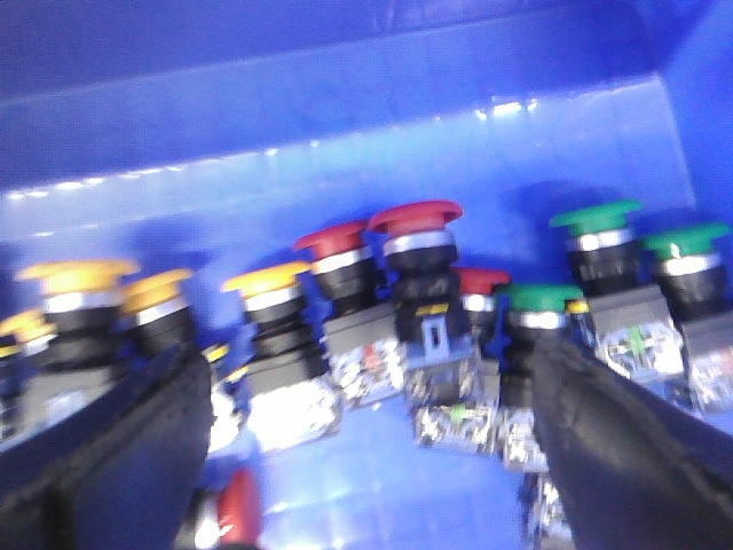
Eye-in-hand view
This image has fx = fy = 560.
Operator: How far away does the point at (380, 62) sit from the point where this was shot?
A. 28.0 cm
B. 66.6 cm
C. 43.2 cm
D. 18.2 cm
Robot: A
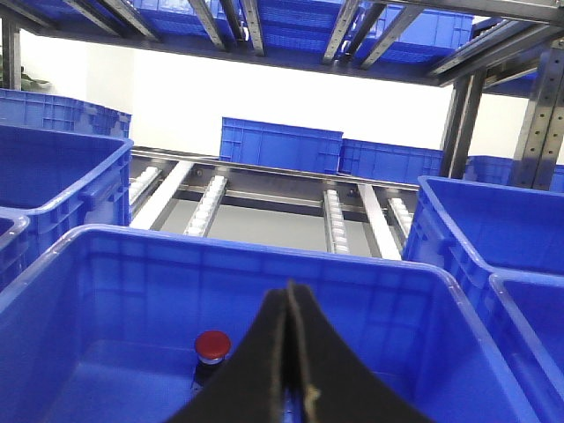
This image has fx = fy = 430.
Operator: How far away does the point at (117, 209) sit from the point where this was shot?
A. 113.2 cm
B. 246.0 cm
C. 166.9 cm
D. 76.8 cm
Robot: D
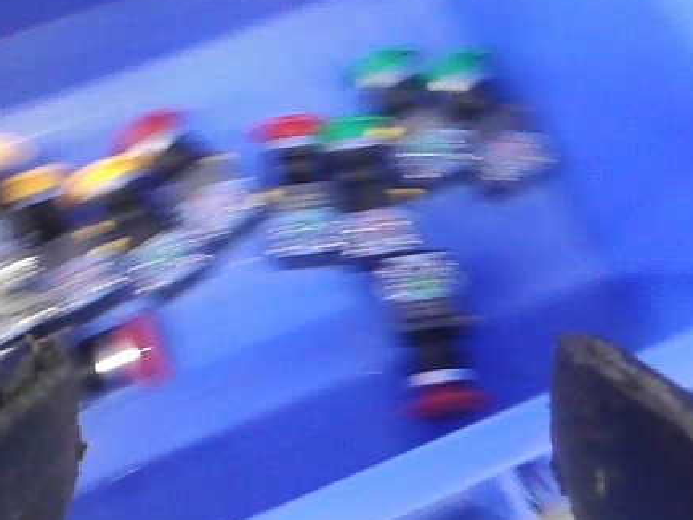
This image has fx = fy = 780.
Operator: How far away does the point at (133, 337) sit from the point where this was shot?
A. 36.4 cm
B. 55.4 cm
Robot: A
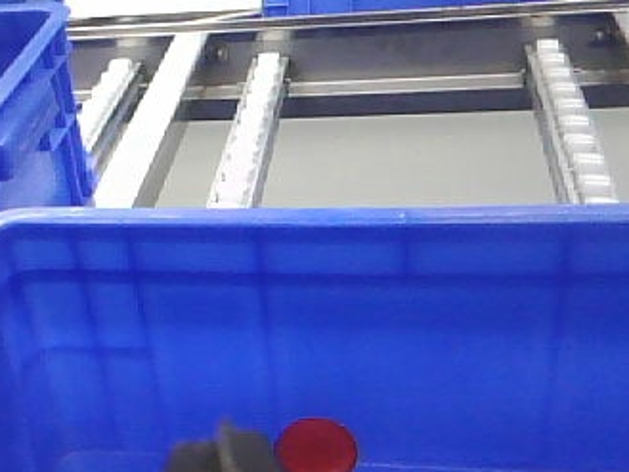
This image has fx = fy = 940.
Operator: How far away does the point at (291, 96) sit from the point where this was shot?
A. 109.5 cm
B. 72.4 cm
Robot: A
